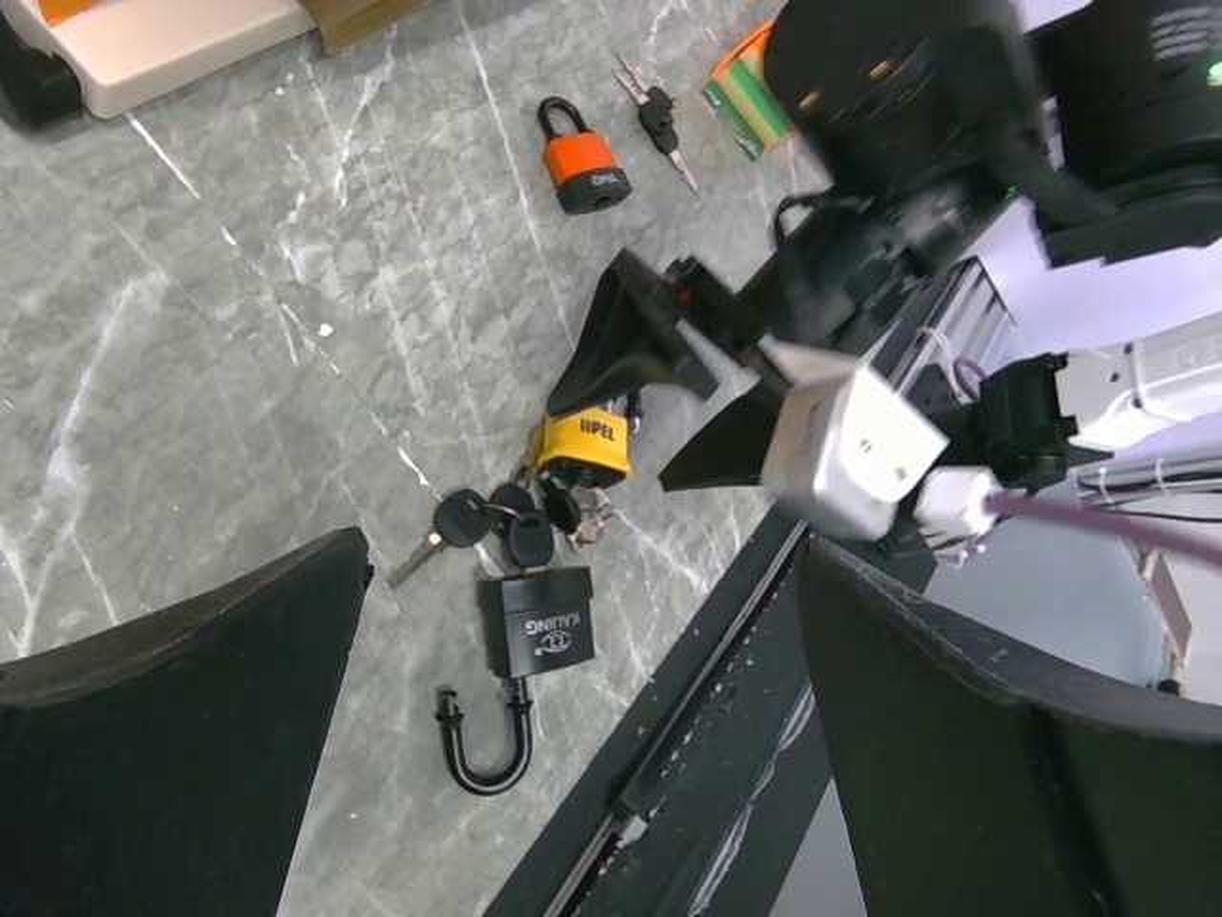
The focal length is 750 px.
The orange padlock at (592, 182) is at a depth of 44.6 centimetres.
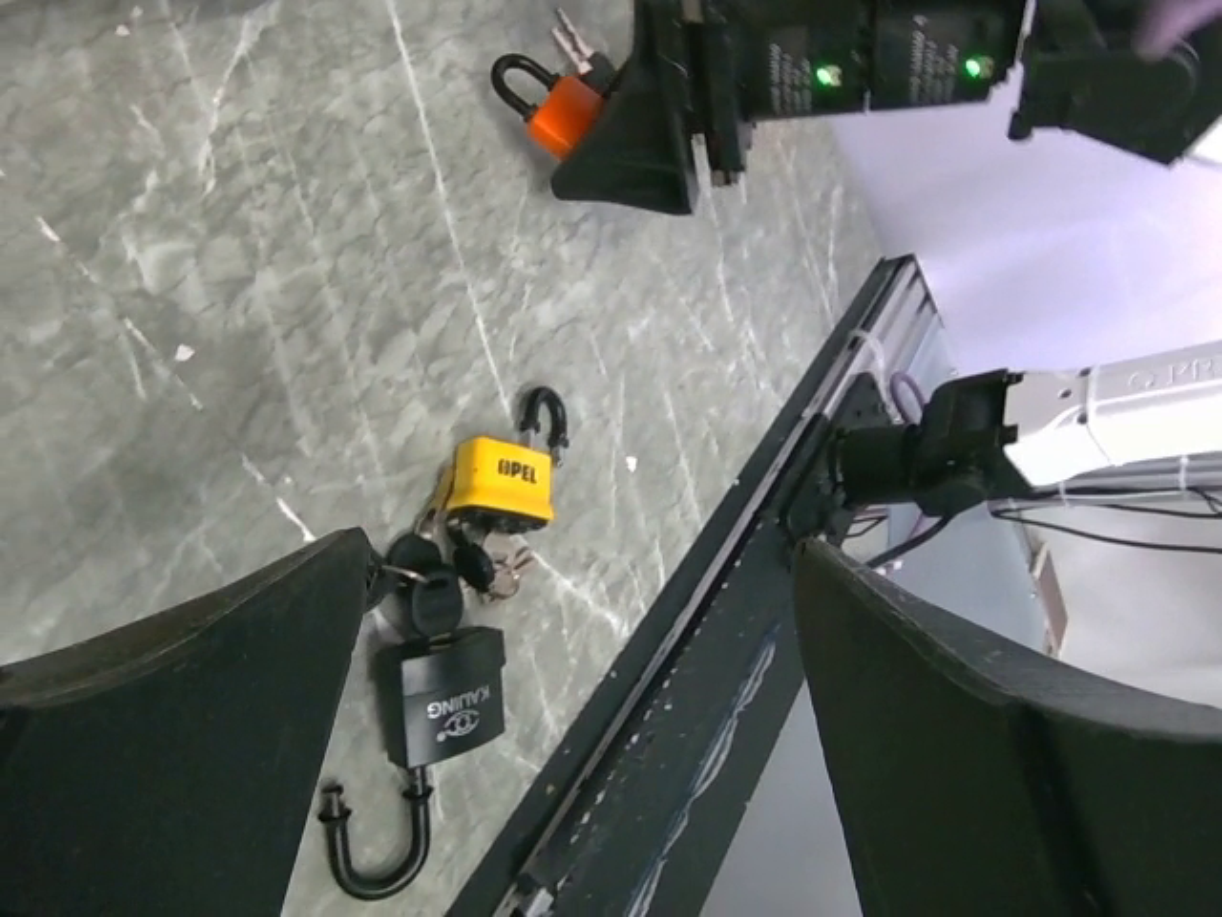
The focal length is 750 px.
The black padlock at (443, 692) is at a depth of 31.4 centimetres.
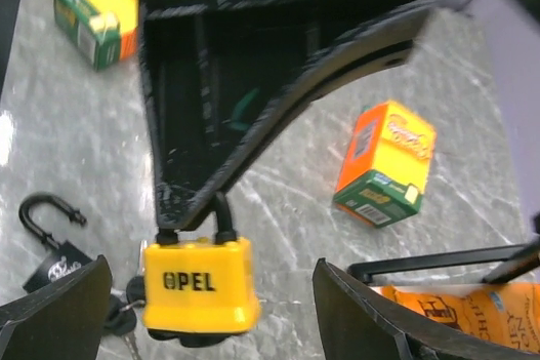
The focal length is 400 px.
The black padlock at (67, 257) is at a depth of 33.6 centimetres.
